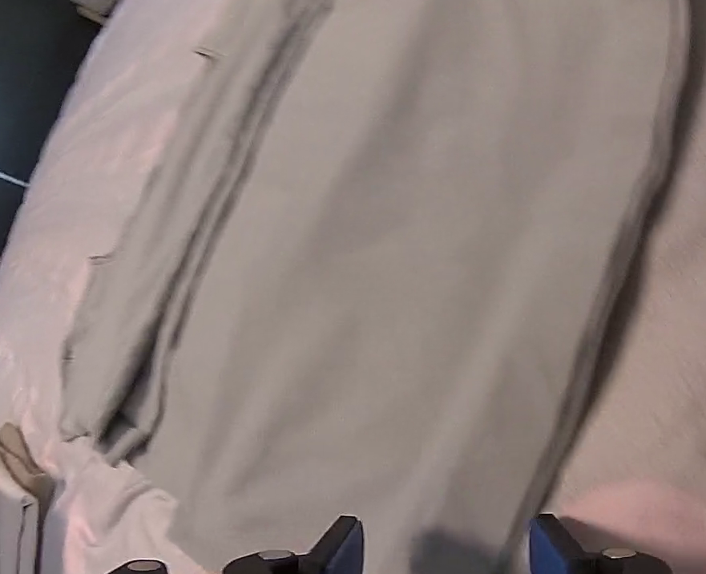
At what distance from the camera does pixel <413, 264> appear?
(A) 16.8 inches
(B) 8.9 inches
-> (B)
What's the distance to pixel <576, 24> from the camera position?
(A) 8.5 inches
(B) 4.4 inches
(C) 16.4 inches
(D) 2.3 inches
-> (A)
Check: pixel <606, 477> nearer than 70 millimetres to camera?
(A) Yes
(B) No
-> (B)
